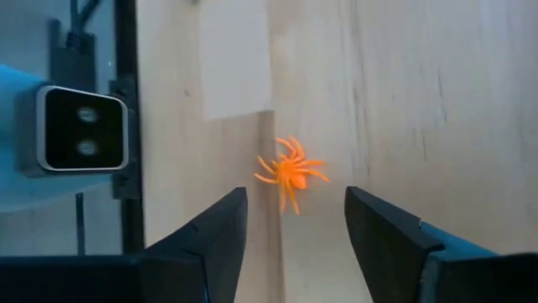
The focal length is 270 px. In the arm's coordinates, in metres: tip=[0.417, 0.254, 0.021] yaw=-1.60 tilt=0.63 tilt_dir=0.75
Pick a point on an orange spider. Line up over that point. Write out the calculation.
Orange spider: at (291, 173)
Going straight down, the gripper lands at: (317, 195)
Offset right in the image ≈ -0.012 m
Offset up in the image ≈ 0.010 m
Image right, in the arm's axes = (cos(yaw), sin(yaw)) = (cos(-1.60), sin(-1.60)) = (-0.029, -1.000)
Image up, in the arm's axes = (-sin(yaw), cos(yaw)) = (1.000, -0.029)
Move = offset right × image right + offset up × image up = -0.012 × (-0.029, -1.000) + 0.010 × (1.000, -0.029) = (0.010, 0.012) m
New position = tip + move = (0.417, 0.254) + (0.010, 0.012) = (0.427, 0.266) m
Length of the move = √(0.010² + 0.012²) = 0.016 m
Lined up before moving (within 0.02 m)? 0.016 < 0.02, so yes
